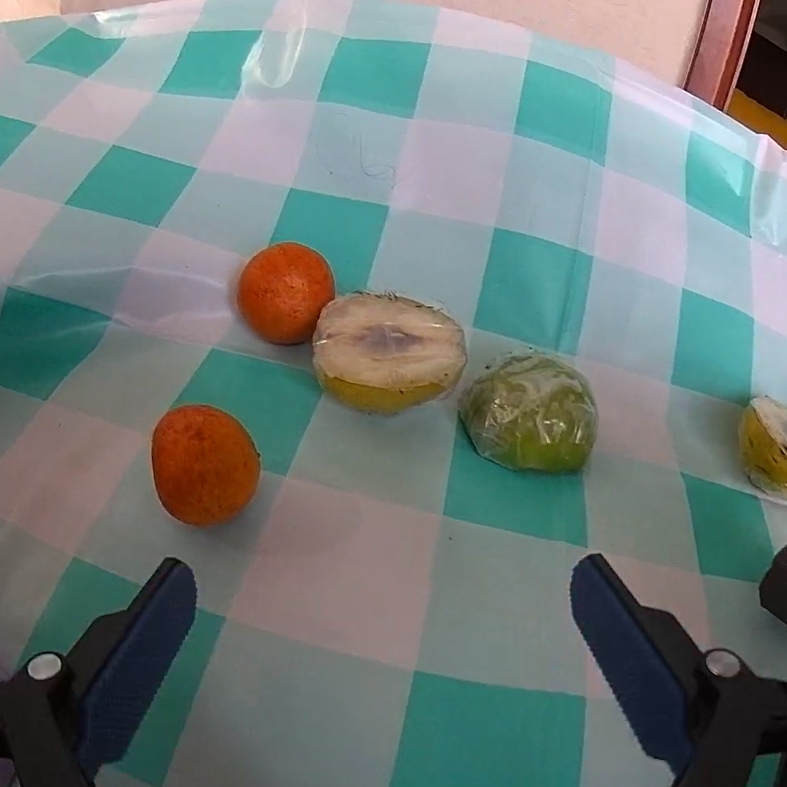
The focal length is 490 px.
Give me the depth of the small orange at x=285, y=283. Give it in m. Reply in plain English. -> From the look of it, the small orange at x=285, y=283 is 0.201 metres from the camera.
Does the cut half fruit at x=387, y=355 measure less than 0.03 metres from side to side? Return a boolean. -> False
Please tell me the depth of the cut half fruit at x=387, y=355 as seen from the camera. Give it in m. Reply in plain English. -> The distance from the camera to the cut half fruit at x=387, y=355 is 0.184 metres.
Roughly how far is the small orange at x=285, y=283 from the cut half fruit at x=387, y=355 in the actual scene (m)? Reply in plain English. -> As the crow flies, the small orange at x=285, y=283 to the cut half fruit at x=387, y=355 is 0.058 metres.
